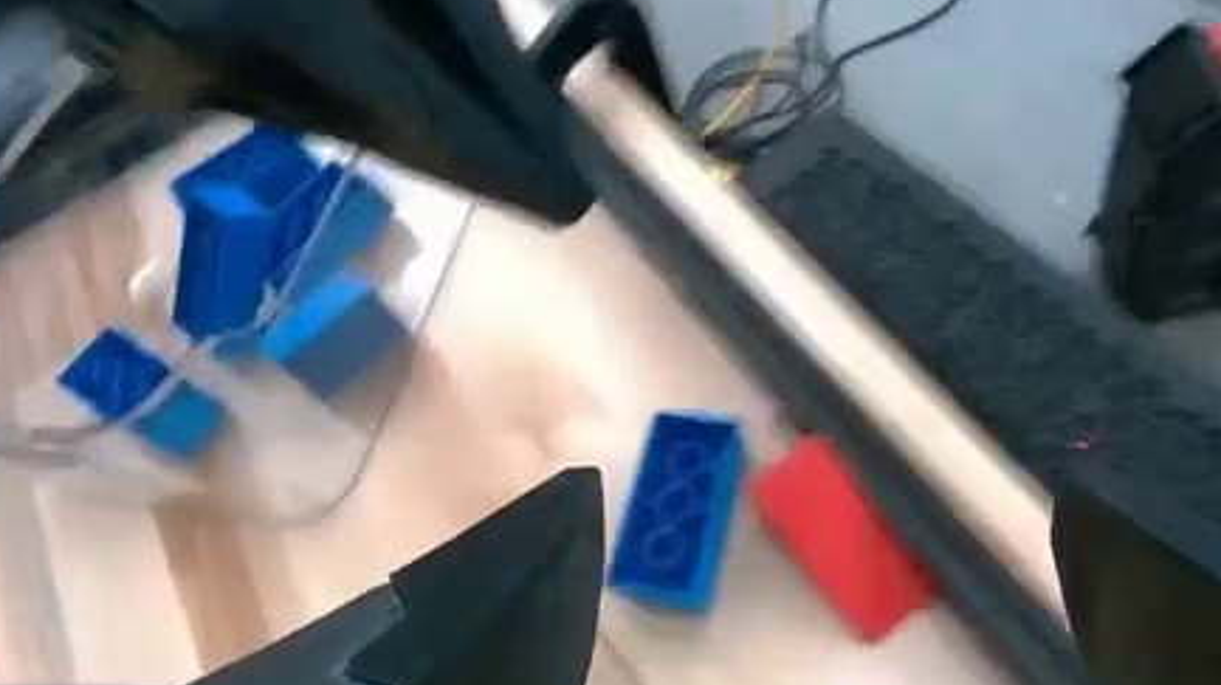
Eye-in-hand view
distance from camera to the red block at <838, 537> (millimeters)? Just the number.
297
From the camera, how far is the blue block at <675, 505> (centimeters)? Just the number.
31
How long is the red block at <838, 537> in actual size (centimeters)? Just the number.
6
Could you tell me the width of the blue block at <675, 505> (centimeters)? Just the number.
4
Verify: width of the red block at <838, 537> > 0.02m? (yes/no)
Yes
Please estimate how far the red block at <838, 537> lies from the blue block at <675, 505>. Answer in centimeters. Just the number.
6
